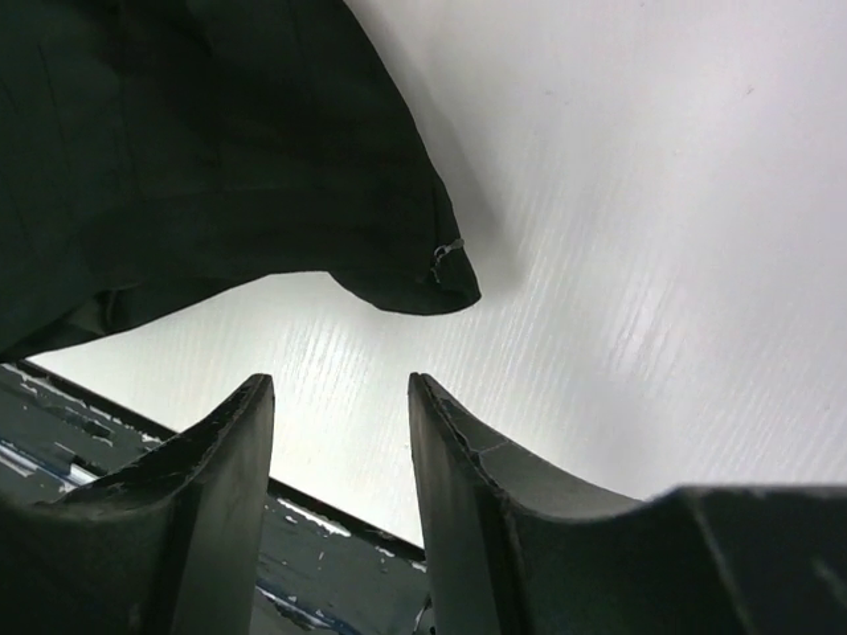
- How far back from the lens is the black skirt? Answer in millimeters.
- 250 millimetres
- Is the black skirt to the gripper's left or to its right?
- left
